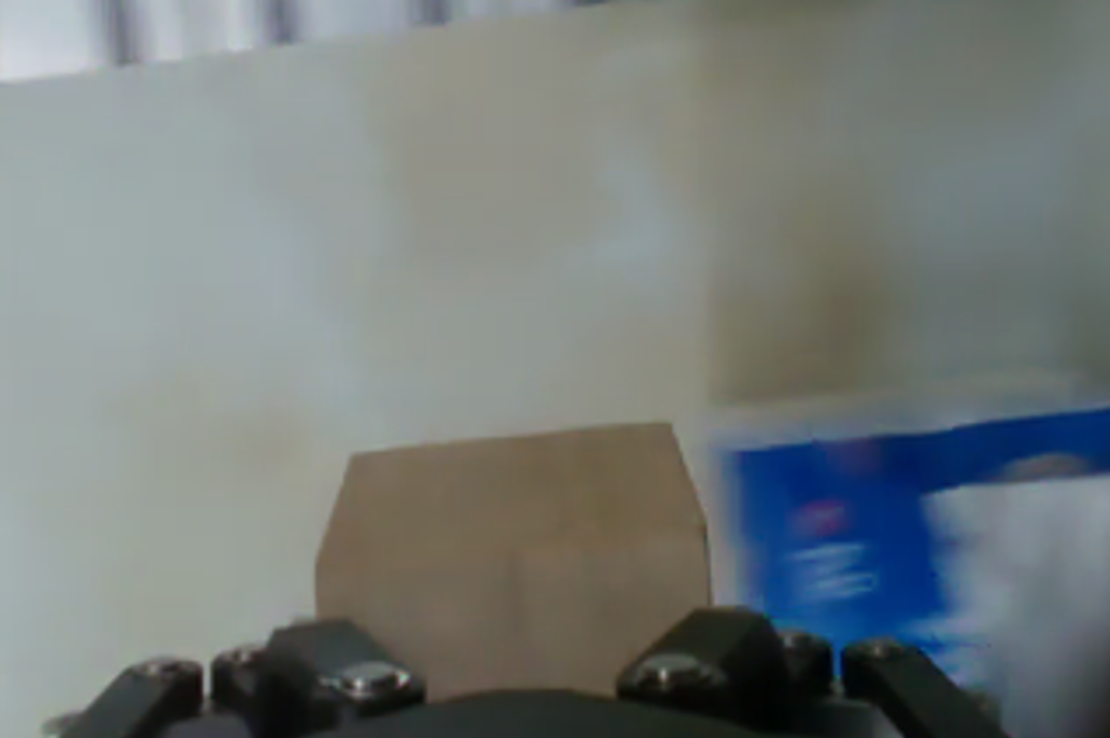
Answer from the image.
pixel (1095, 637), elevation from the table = 1.7 cm
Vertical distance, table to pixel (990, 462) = 3.1 cm
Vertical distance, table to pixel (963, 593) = 2.9 cm
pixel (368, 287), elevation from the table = 0.0 cm
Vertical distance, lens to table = 42.2 cm
